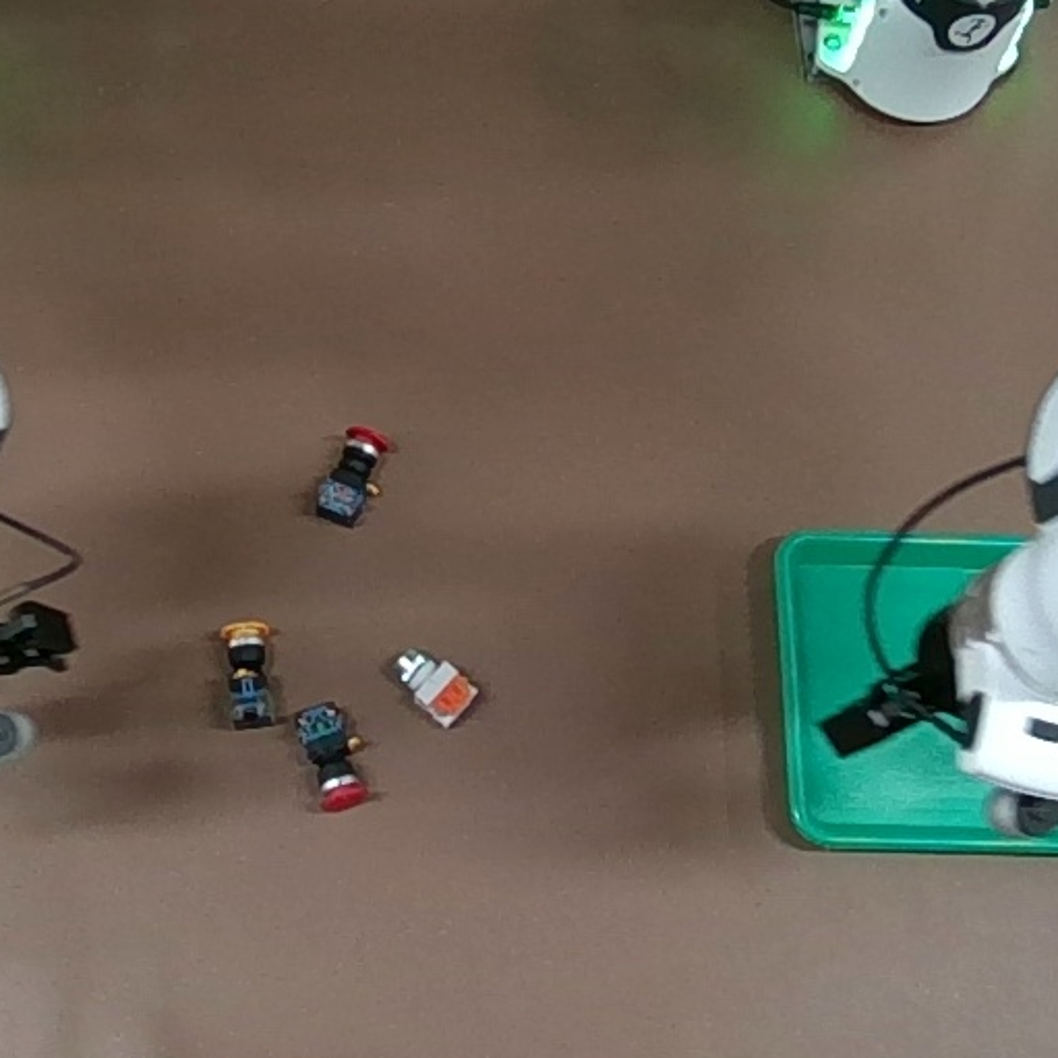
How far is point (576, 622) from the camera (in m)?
1.10
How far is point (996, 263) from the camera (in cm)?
121.0
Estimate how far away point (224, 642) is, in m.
1.09
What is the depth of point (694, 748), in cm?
106.2
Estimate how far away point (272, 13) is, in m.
1.31
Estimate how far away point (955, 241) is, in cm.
121.8
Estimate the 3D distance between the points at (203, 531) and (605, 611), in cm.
33.9
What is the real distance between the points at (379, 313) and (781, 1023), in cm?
66.6
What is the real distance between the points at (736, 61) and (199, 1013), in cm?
99.1
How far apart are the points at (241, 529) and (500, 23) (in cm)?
56.6
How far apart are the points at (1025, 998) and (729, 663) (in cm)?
32.0
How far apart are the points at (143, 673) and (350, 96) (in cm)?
57.9
